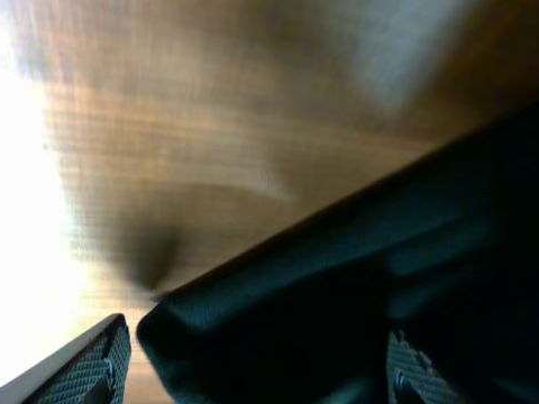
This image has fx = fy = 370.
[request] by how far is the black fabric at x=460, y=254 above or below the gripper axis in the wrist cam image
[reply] up by 2.0 cm
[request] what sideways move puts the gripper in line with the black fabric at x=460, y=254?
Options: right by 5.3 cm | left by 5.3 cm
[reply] right by 5.3 cm
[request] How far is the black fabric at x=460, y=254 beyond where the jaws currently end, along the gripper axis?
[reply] 0.6 cm
